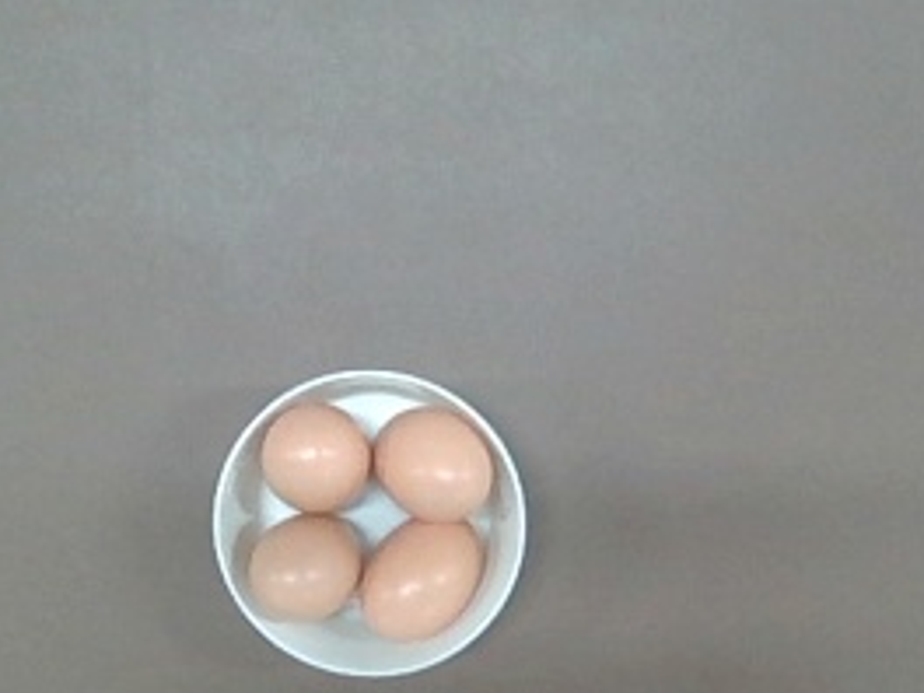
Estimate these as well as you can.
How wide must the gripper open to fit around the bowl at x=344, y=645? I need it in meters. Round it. Roughly 0.12 m
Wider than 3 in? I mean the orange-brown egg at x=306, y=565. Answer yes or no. No
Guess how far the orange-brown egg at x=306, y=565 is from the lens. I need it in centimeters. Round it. Roughly 51 cm
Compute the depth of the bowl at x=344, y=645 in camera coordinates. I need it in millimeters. Roughly 534 mm
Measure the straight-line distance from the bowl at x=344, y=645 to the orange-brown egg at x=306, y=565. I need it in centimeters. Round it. Roughly 4 cm
